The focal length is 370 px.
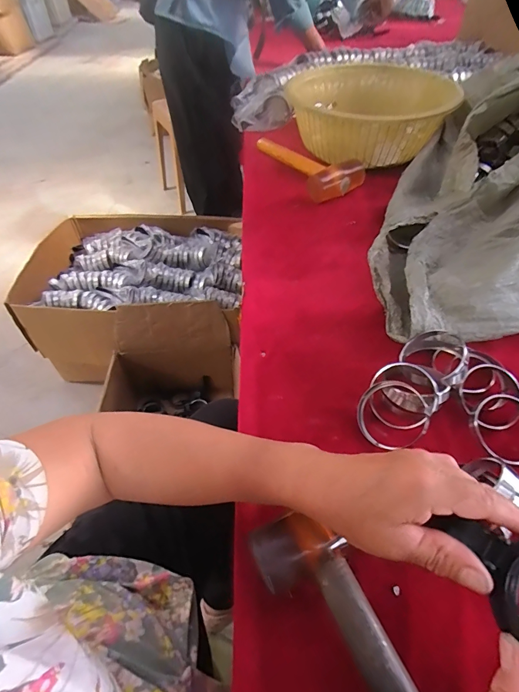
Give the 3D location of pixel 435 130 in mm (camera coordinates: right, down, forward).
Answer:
(379, -462, 788)

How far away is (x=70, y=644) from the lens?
238 mm

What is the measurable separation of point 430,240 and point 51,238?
1329mm

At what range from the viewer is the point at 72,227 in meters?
1.375

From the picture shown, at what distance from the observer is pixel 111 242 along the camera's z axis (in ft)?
4.404

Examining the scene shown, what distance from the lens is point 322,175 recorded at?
703 mm

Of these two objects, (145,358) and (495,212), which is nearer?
(495,212)

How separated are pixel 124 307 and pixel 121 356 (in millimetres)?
171

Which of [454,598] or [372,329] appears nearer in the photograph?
[454,598]

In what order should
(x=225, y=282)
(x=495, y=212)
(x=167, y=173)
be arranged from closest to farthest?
(x=495, y=212)
(x=225, y=282)
(x=167, y=173)

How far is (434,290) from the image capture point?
1.567ft

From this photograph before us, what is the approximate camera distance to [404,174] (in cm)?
69.4

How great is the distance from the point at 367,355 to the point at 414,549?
28.6 centimetres

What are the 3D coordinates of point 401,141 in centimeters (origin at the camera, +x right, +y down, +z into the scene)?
(29.7, -42.6, 76.6)

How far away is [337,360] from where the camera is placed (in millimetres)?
481

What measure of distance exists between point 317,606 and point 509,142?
904mm

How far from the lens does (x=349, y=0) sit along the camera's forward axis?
1.037 m

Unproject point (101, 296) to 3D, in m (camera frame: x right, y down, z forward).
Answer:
(-0.476, -0.148, 1.108)

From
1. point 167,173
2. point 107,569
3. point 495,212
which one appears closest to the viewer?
point 107,569

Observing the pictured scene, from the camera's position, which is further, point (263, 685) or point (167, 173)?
point (167, 173)

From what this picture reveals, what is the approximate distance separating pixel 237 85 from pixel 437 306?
1.202 meters

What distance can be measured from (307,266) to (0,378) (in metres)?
1.420

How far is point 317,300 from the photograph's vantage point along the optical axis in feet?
1.807
